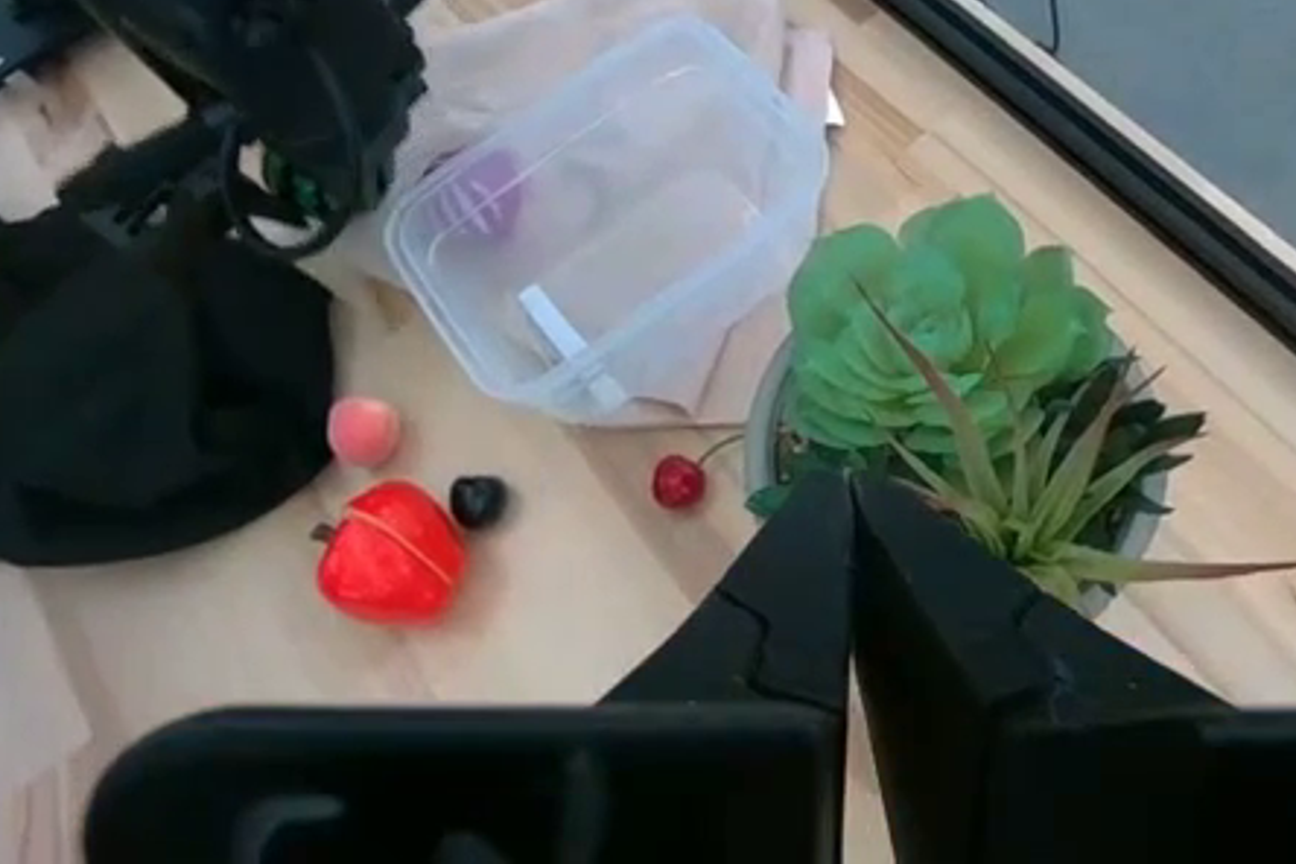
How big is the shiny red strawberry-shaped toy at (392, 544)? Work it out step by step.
Actual size ≈ 5.7 cm
Opposite edges: (392, 483), (392, 623)
Size in the image = 623 - 483 = 140 px
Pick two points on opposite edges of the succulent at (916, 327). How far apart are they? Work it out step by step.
Actual size ≈ 8.9 cm
Opposite edges: (795, 331), (1105, 322)
Size in the image = √((1105 - 795)² + (331 - 322)²) = 310 px
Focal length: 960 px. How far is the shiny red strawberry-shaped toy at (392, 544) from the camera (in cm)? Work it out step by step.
Distance = focal length × actual size / size in the image = 960 × 5.7 / 140 = 39.1 cm
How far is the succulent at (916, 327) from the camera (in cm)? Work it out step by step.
Distance = focal length × actual size / size in the image = 960 × 8.9 / 310 = 27.6 cm
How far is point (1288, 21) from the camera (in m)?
1.428
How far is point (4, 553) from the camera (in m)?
0.438
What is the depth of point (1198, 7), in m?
1.460
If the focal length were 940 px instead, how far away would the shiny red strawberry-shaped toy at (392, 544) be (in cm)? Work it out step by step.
Distance = focal length × actual size / size in the image = 940 × 5.7 / 140 = 38.3 cm
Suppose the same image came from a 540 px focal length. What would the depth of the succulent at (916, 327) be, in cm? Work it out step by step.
Distance = focal length × actual size / size in the image = 540 × 8.9 / 310 = 15.5 cm
